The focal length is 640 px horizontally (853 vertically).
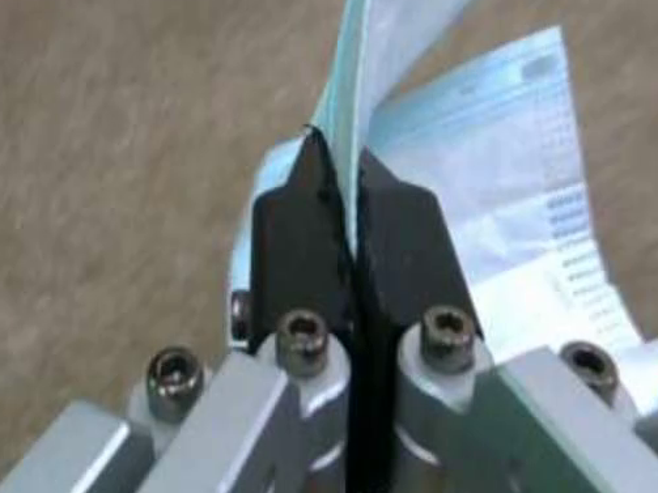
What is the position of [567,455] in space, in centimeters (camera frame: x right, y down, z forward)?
(2.6, 1.7, 7.3)

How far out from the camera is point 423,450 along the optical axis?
0.318 feet

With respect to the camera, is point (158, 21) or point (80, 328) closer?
point (80, 328)

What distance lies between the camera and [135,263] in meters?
0.225

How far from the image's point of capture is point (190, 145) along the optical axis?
26.4 centimetres

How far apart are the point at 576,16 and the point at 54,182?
22.6 centimetres

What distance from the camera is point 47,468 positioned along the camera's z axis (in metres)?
0.071

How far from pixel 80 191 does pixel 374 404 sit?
196 millimetres

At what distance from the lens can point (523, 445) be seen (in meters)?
0.080

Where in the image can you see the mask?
[431,139]

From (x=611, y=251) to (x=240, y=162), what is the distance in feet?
0.439

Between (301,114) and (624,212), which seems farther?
(301,114)

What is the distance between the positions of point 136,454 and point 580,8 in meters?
0.237

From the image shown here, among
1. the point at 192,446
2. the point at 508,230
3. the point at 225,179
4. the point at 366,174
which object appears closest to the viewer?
the point at 192,446

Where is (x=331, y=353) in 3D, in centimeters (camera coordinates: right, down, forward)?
(0.0, 1.2, 9.7)

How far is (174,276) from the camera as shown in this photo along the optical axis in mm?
216

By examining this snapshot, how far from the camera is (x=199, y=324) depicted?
0.655 feet

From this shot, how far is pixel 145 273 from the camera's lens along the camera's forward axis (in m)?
0.220
